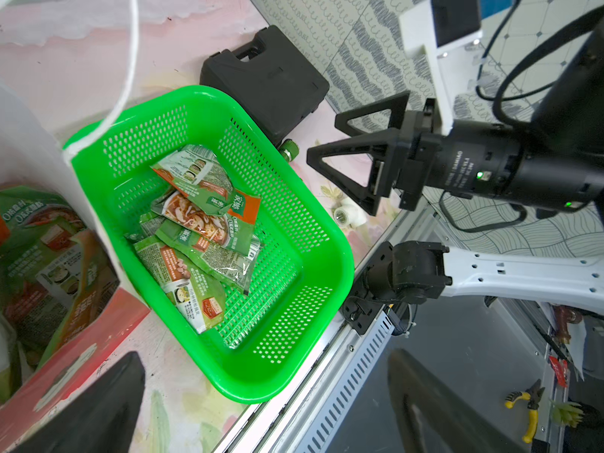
Looking down the gripper's axis, the fingertips are behind the green packet near (193,291) by 182 mm.
Distance from the claw tips to the green basket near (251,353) is estimated at 306 mm.
